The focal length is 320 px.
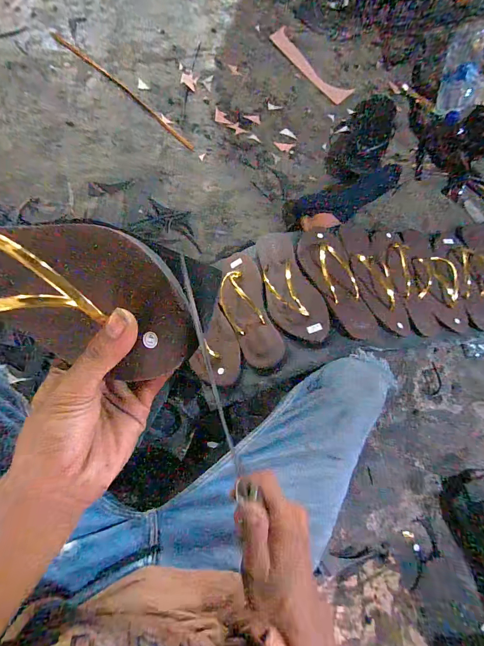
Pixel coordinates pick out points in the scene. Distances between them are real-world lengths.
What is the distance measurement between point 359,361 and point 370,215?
0.398 metres

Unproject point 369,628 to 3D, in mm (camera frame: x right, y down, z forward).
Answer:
(233, 561, 588)

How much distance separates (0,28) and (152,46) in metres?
0.370

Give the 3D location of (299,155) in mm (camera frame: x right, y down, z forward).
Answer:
(142, -417, 799)

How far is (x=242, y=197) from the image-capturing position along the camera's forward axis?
775mm

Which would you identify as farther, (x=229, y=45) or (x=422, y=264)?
(x=229, y=45)

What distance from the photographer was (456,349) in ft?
2.295

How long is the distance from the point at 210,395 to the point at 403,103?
91.5cm

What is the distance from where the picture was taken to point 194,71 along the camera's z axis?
80.9cm

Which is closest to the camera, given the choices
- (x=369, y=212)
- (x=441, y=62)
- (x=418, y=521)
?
(x=418, y=521)

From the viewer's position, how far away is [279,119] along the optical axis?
813mm

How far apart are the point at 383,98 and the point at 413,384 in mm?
758

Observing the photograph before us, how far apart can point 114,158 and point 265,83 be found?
436mm

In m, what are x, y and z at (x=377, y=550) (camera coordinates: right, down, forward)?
(0.264, 0.444, 0.626)

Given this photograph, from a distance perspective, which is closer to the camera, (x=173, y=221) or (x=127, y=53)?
(x=173, y=221)

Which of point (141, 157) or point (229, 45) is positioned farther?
point (229, 45)

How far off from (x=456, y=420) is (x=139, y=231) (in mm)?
803

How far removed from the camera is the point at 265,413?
1.684 feet

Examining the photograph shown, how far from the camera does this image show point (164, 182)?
753 mm

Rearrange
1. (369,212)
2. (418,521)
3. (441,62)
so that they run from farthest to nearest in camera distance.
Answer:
(441,62) → (369,212) → (418,521)

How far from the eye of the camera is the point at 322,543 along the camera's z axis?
470mm

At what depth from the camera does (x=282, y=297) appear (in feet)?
1.909

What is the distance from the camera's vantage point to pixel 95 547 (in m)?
0.362
